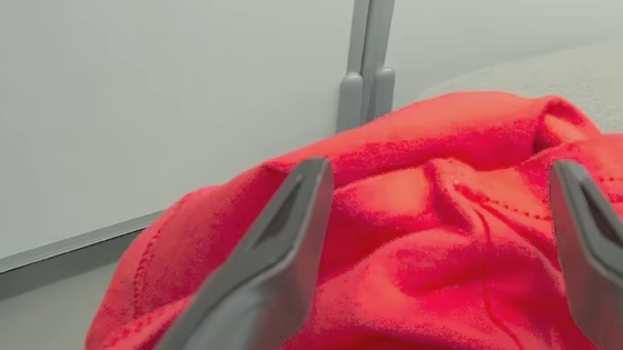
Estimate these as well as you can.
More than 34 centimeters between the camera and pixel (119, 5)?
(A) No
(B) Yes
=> (B)
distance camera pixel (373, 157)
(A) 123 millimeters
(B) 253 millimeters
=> (A)
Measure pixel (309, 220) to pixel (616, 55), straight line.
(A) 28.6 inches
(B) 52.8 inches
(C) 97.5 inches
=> (A)
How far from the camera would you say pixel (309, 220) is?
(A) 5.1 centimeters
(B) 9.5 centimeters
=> (B)
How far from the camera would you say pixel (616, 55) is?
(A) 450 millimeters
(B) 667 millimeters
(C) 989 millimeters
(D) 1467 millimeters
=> (B)
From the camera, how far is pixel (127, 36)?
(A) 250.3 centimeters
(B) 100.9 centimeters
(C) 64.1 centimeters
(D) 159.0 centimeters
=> (C)
